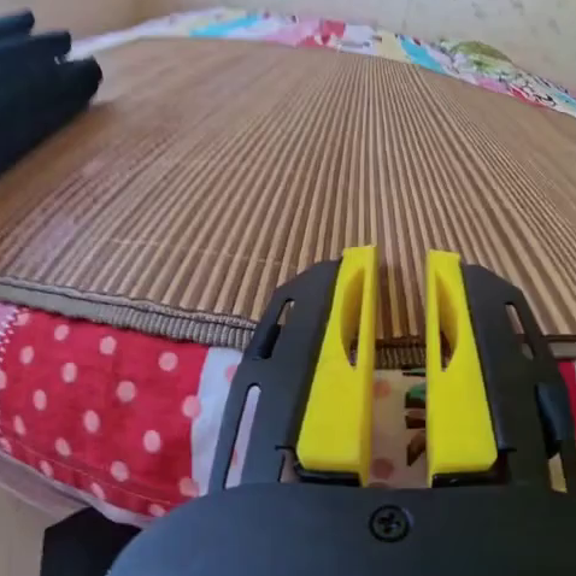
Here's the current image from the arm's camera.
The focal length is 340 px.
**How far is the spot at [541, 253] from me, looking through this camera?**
About 8.5 in.

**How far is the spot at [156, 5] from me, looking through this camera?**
About 58.7 in.

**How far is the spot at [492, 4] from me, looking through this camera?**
About 42.4 in.

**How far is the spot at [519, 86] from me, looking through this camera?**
About 35.2 in.

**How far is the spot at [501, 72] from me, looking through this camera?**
About 38.4 in.

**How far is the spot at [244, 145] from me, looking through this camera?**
About 12.8 in.

